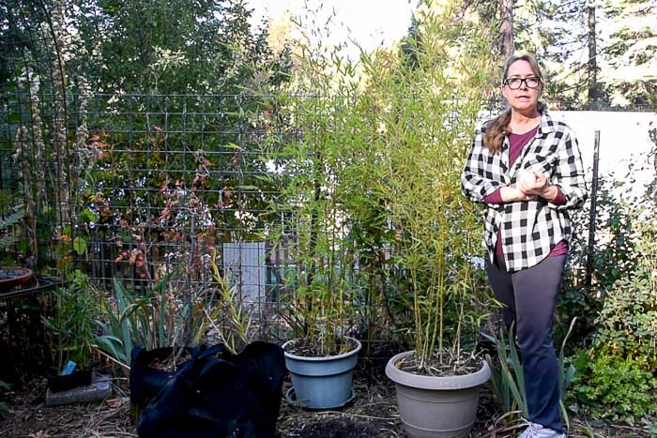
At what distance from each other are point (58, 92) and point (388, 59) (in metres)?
2.02

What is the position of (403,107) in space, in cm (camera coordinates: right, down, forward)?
(34, -51, 250)

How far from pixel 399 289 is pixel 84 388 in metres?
1.76

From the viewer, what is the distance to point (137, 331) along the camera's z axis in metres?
2.97

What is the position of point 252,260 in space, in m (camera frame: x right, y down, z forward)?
(-0.47, 0.26, 3.42)

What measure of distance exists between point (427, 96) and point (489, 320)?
111 cm

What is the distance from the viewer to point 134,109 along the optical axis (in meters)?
4.68

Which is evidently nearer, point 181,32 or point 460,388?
point 460,388

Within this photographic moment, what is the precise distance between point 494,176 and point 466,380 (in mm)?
854

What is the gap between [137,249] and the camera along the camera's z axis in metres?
3.35

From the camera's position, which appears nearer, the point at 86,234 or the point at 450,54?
the point at 450,54

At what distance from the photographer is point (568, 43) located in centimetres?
1280

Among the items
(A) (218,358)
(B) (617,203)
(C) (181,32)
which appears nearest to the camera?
(A) (218,358)

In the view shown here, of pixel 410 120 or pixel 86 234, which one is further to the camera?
pixel 86 234

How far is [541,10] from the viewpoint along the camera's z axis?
853cm

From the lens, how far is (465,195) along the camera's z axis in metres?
2.32

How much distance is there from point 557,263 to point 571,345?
1.37m

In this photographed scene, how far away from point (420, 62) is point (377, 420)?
1.73 meters

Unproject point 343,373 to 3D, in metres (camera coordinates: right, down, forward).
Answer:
(0.07, 0.77, 2.75)

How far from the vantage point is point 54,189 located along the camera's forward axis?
11.0 feet

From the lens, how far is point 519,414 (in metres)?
2.44

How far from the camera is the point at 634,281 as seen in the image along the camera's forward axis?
2.91 meters

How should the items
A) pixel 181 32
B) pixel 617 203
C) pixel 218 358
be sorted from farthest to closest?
pixel 181 32 → pixel 617 203 → pixel 218 358
